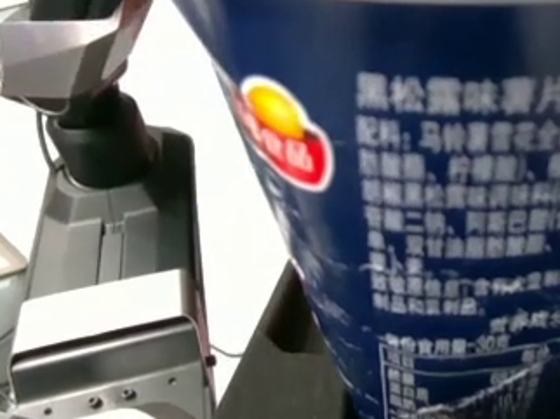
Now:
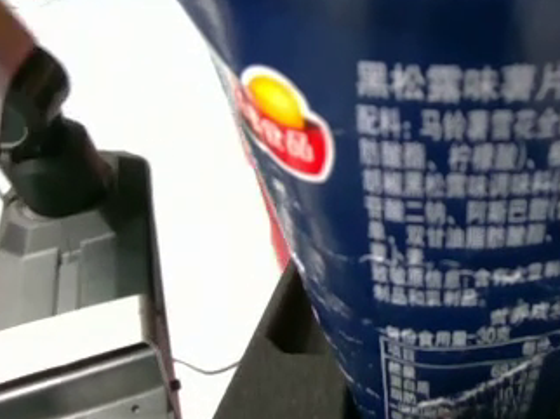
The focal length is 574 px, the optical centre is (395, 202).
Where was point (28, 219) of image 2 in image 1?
[74, 188]
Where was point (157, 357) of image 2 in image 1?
[195, 331]
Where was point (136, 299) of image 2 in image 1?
[176, 274]
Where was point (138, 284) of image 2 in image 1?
[179, 259]
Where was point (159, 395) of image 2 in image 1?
[195, 369]
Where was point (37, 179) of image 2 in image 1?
[84, 149]
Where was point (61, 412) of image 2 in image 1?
[100, 380]
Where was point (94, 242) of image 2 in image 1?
[137, 215]
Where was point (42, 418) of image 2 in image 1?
[82, 383]
